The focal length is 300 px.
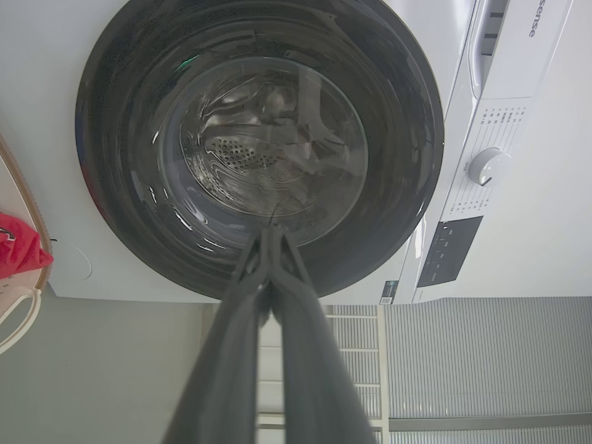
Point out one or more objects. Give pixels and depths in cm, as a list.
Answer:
- white knob [487,167]: 44.6 cm

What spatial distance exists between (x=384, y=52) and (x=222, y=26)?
0.185m

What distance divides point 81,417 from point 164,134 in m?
0.760

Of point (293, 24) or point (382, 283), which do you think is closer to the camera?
point (293, 24)

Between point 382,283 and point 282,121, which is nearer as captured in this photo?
point 282,121

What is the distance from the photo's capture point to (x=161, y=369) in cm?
116.7

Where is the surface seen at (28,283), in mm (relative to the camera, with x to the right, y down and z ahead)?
(-400, 93, 423)

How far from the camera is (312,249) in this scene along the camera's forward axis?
50.7 cm

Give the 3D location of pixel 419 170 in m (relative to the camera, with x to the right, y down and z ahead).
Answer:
(0.165, -0.069, 0.410)

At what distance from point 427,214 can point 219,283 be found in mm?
361

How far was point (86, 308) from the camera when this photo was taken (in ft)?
2.415

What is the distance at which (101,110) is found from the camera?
36.1 cm

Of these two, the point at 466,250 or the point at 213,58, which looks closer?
the point at 213,58

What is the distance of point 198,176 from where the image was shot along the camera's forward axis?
501 mm

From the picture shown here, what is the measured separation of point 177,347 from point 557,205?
1394 mm

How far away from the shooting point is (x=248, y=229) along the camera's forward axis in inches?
21.56

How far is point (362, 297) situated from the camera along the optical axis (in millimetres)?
591

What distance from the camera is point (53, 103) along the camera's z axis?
0.387 m
